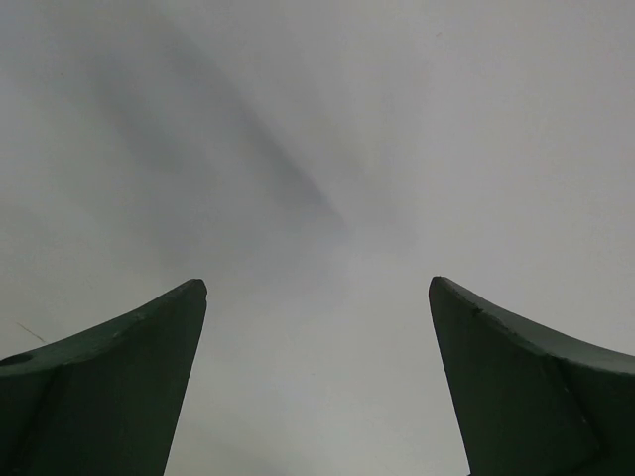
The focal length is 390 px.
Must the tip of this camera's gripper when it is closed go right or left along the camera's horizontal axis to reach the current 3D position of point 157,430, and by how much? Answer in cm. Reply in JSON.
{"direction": "left", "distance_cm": 4.3}

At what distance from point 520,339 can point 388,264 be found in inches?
5.61

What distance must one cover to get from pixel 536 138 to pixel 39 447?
0.224m

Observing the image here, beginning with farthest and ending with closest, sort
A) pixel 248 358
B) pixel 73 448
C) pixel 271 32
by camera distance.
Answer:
1. pixel 248 358
2. pixel 271 32
3. pixel 73 448

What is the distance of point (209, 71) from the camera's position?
0.177 m

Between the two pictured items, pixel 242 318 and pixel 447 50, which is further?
pixel 242 318

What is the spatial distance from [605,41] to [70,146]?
262 mm

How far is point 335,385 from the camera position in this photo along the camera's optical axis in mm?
268

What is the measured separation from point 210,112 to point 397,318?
6.40 inches

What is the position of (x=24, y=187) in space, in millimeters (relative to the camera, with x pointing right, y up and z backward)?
(-157, 27, -200)

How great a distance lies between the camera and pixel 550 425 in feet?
0.233

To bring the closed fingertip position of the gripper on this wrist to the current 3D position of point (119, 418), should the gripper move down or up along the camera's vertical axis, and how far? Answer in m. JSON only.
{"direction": "down", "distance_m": 0.023}

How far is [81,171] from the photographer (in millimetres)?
196

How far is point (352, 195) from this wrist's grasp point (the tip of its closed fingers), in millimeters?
73

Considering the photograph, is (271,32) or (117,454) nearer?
(117,454)

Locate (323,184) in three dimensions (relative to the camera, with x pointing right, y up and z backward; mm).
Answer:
(1, 29, -204)

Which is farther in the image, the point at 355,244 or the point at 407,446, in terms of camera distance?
the point at 407,446

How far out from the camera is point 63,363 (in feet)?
0.228

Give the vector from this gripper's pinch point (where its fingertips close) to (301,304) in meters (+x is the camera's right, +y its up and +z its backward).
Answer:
(-0.011, -0.023, -0.088)

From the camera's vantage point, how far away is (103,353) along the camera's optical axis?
0.258 feet

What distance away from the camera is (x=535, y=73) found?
183mm

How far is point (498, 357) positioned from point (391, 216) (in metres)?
0.128

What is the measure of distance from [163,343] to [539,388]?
93 millimetres

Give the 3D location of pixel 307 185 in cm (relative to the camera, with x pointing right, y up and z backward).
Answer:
(-0.8, 2.8, -20.3)

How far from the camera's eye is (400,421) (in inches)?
11.32

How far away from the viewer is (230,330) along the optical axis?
244mm

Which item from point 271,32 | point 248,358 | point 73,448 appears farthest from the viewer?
point 248,358
